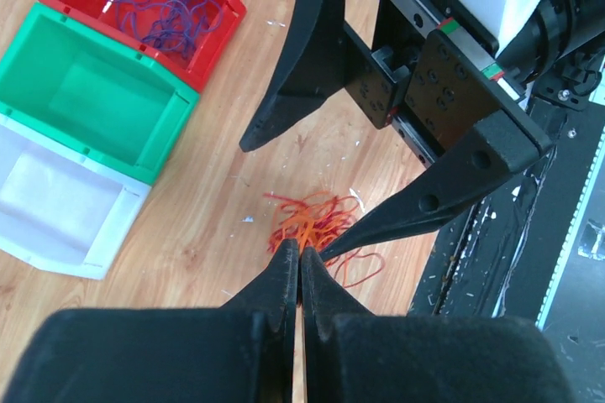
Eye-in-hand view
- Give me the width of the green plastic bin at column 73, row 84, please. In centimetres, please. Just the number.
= 11.9
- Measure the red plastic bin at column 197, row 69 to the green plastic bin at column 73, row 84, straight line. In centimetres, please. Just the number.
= 16.8
